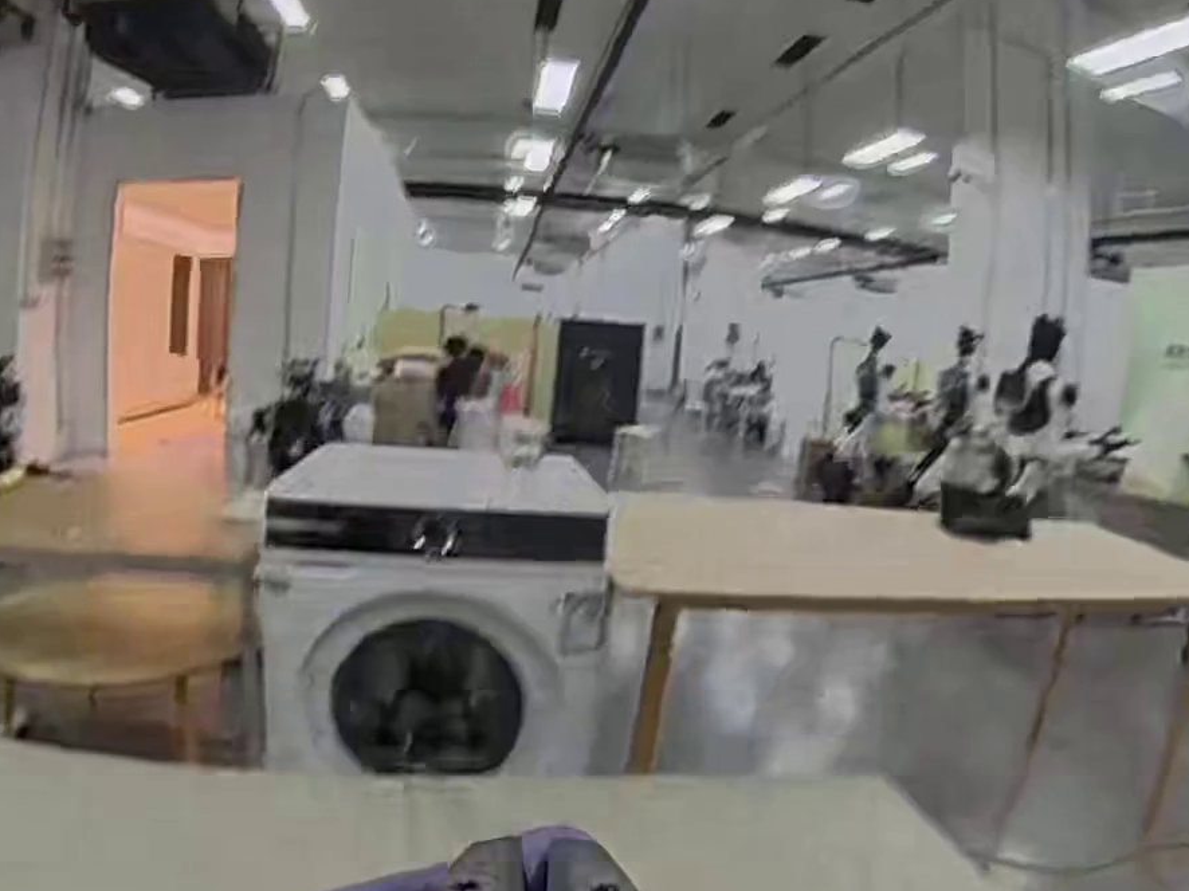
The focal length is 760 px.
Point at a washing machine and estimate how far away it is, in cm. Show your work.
Location: (430, 585)
Endpoints: (258, 604), (606, 616)
Size in pixels = √((606 − 258)² + (616 − 604)²) = 348 px
Real size ≈ 58.8 cm
Distance from the camera = focal length × real size / size in pixels = 760 × 58.8 / 348 = 128.4 cm
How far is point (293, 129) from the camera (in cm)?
543.0
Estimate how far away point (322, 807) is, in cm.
83.4
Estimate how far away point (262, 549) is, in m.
1.21
